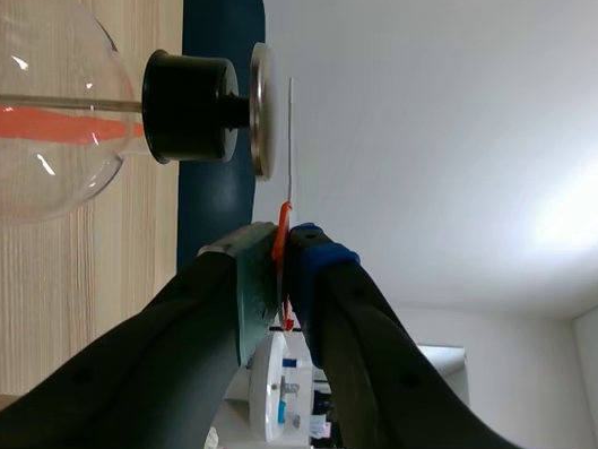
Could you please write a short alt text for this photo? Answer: A dark gripper holds a thin item with orange-red and pale parts near a clear rounded object with a black fitting.
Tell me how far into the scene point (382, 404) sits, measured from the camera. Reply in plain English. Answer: About 6.2cm from the camera.
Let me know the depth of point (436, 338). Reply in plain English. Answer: Close to 241.3cm.
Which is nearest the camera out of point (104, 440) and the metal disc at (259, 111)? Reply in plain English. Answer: Point (104, 440), by the look of it.
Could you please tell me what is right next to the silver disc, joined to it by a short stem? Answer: A black cylinder
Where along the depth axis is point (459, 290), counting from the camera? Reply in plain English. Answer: Close to 218.4cm.
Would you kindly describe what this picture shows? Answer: It shows a gripper's dark fingers closed on a thin orange-red and pale item, with a clear rounded object, a black cylinder and a silver disc in front of a wood-grain surface and a dark blue strip, and pale walls beyond.
